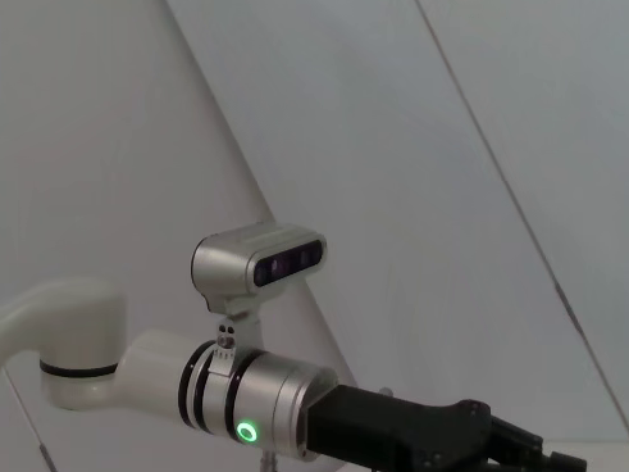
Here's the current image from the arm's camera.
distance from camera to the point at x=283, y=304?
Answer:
It's 1036 mm away.
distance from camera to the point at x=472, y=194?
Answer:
It's 799 mm away.
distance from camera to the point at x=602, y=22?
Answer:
It's 614 mm away.
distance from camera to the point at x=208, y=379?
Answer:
It's 516 mm away.
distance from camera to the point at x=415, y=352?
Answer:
It's 961 mm away.
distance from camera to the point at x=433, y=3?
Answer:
It's 722 mm away.
